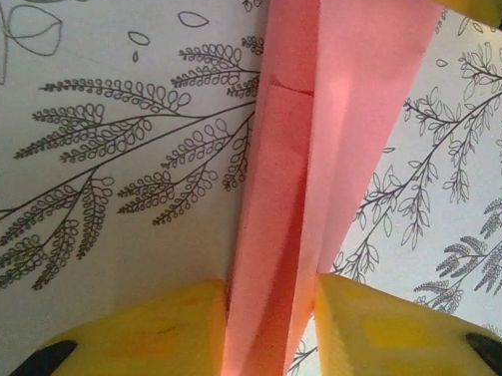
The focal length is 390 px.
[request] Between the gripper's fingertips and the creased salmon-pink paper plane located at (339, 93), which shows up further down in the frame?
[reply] the gripper's fingertips
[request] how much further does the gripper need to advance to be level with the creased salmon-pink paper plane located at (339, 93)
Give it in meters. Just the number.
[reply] 0.03
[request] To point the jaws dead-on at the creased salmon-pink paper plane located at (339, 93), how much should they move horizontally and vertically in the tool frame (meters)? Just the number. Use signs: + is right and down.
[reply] 0.02, -0.04
